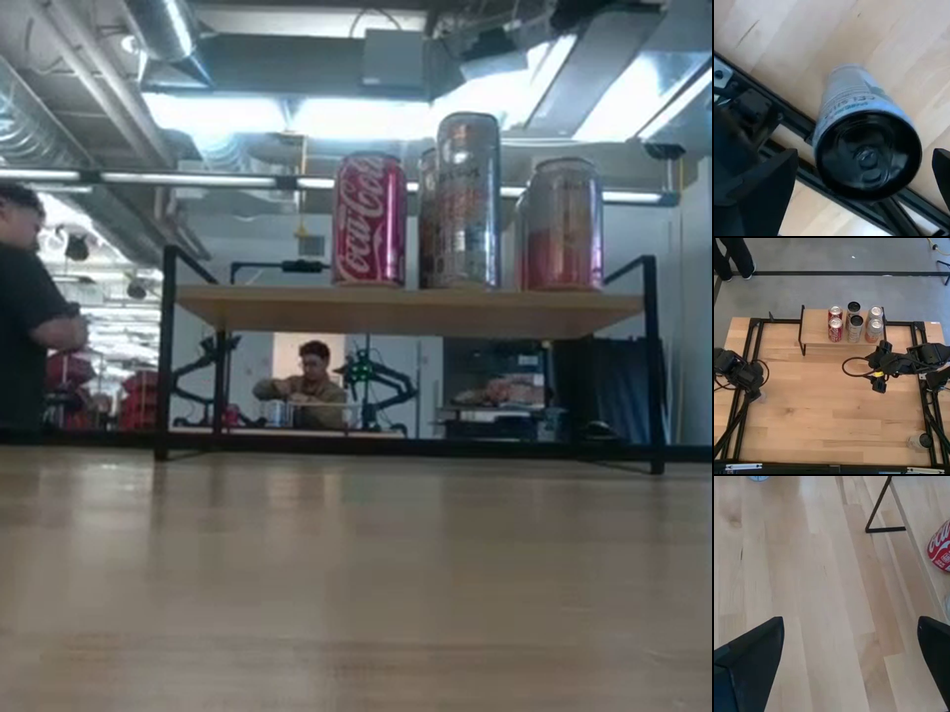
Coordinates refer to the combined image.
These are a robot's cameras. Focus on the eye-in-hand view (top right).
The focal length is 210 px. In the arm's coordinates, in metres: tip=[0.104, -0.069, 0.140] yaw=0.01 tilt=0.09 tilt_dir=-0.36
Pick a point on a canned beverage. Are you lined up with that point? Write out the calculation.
Canned beverage: at (865, 134)
Going straight down, the gripper lands at: (863, 157)
Error right in the image ≈ 0.000 m
Error up in the image ≈ 0.015 m
Image right, in the arm's axes = (cos(yaw), sin(yaw)) = (cos(0.01), sin(0.01)) = (1.000, 0.010)
Image up, in the arm's axes = (-sin(yaw), cos(yaw)) = (-0.010, 1.000)
Move = error right * image right + error up * image up = 0.000 * (1.000, 0.010) + 0.015 * (-0.010, 1.000) = (0.000, 0.015) m
New position = tip + move = (0.104, -0.069) + (0.000, 0.015) = (0.104, -0.054) m
Length of the move = sqrt(0.000^2 + 0.015^2) = 0.015 m
Lined up (within 0.02 m)? 0.015 < 0.02, so yes
